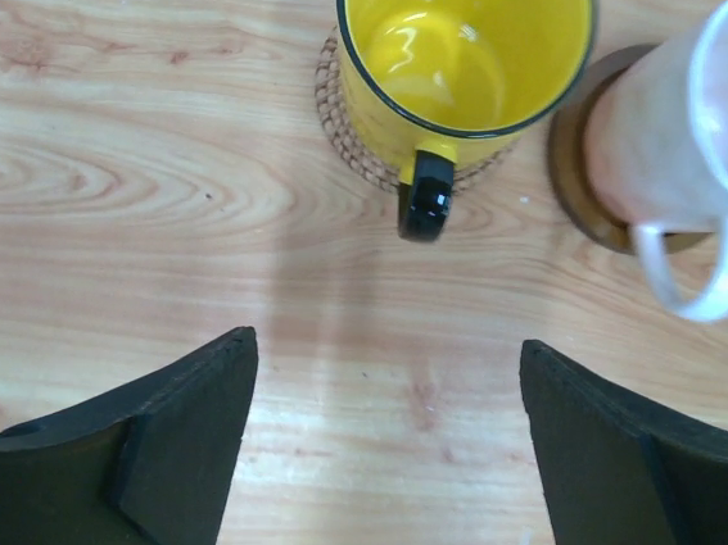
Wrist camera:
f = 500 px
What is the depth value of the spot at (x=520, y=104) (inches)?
8.6
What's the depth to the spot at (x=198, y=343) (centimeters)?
25.0
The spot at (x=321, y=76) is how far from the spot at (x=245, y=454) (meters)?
0.192
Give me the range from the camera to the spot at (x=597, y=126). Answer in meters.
0.232
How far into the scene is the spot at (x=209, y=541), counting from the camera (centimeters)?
11.5
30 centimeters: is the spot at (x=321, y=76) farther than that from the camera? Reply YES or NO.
NO.
